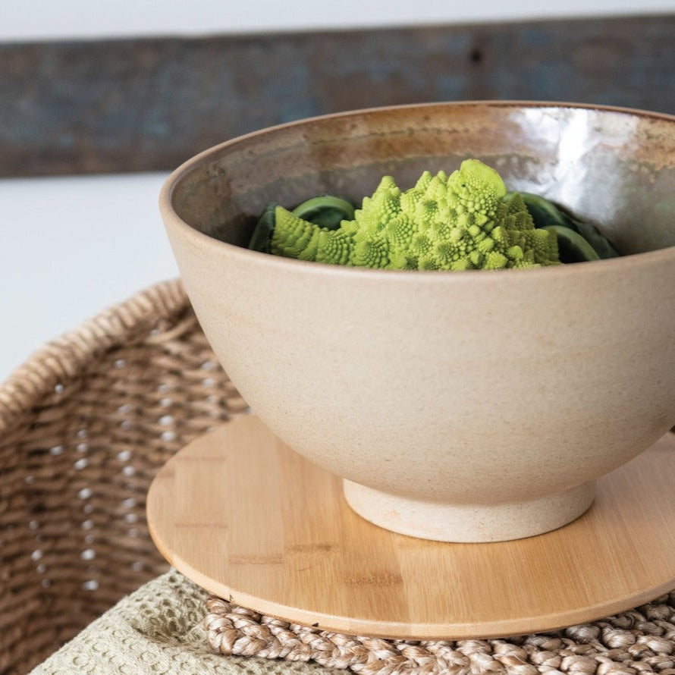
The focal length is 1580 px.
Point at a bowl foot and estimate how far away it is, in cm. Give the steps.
Position in the image: (468, 516)
Endpoints: (347, 502), (584, 511)
Span in the image = √((584 - 347)² + (511 - 502)²) = 237 px
Physical span ≈ 10.2 cm
Distance = focal length × physical span / span in the image = 1580 × 10.2 / 237 = 68.0 cm
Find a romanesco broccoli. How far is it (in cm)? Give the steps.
Position in the image: (427, 227)
Endpoints: (272, 234), (554, 232)
Span in the image = √((554 - 272)² + (234 - 232)²) = 282 px
Physical span ≈ 12.2 cm
Distance = focal length × physical span / span in the image = 1580 × 12.2 / 282 = 68.4 cm
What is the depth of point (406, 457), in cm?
62.2
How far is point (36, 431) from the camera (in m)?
0.855
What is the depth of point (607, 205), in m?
0.768
